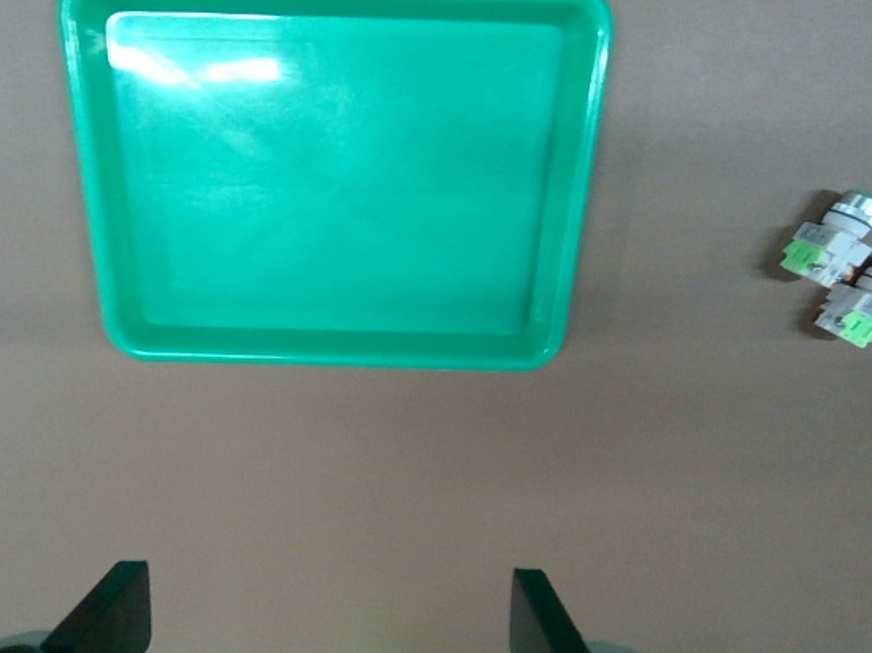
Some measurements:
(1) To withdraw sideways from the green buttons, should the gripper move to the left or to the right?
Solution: left
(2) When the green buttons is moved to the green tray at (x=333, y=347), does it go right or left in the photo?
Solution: left
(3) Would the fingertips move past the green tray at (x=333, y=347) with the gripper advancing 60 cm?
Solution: yes
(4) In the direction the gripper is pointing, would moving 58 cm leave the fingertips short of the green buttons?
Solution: no
